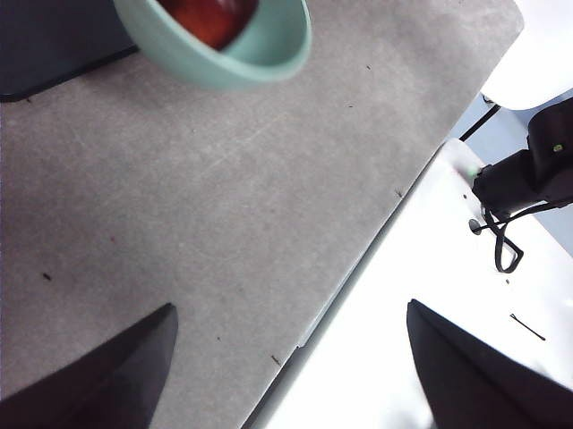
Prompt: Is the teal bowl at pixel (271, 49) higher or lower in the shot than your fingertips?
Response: Higher

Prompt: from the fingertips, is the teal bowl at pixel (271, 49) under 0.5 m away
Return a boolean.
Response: True

